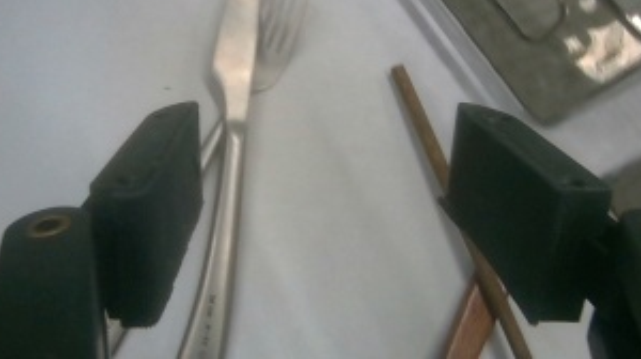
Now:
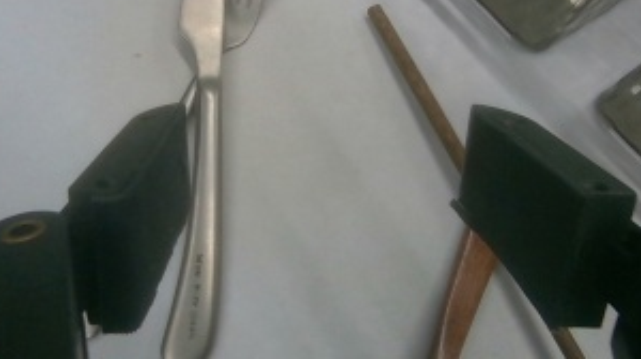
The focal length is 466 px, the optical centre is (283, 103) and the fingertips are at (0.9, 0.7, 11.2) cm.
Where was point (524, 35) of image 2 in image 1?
[536, 109]
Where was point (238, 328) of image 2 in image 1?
out of view
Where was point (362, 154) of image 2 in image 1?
[373, 211]
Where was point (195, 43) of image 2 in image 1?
[225, 85]
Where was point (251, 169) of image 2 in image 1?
[267, 215]
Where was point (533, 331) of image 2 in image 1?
out of view
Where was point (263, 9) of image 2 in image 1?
[292, 56]
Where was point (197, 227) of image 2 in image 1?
[212, 267]
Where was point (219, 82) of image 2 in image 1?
[244, 126]
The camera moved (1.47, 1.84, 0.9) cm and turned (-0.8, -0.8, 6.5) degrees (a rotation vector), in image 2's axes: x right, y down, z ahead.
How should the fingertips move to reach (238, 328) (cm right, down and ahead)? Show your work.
Same point in image 1: out of view, so can't triangulate
Estimated depth ≈ 17.0 cm
Right of the camera = (x − centre x) × depth / focal length = (238 − 283) × 17.0 / 466 = -1.6 cm
Down from the camera = (y − centre y) × depth / focal length = (328 − 103) × 17.0 / 466 = 8.2 cm
Offset = (right, down, depth) − fingertips = (-1.6, 8.2, 17.0) − (0.9, 0.7, 11.2) = (-2.5, 7.5, 5.8) cm
Would the fingertips close on that exact spot? no
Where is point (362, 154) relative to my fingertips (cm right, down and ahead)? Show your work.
Same point in image 1: (373, 211)
Lens distortion: small
Without the rotation = (373, 211) rotated by (0.8, 0.8, -6.5) degrees = (391, 193)
Disparity in y = 193 − 154 = 39 px
Pixels from centre = 193 − 103 = 90 px
Depth = (focal length × move down − pixels from centre × move ahead) / disparity = (466 × 1.84 − 90 × 0.9) / 39 = (857.44 − 81) / 39 = 776.44 / 39 = 19.9 cm
Right of the camera = (x − centre x) × depth / focal length = (362 − 283) × 19.9 / 466 = 3.4 cm
Down from the camera = (y − centre y) × depth / focal length = (154 − 103) × 19.9 / 466 = 2.2 cm
Offset = (right, down, depth) − fingertips = (3.4, 2.2, 19.9) − (0.9, 0.7, 11.2) = (2.5, 1.5, 8.7) cm
Would the fingertips close on that exact spot? no
